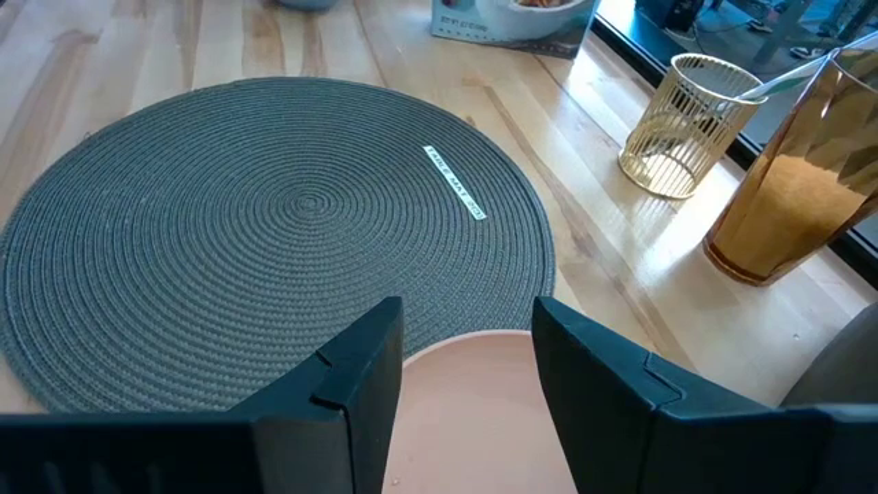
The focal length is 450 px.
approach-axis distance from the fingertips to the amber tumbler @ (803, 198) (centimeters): 18.8
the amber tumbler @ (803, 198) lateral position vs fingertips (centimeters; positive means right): 23.0
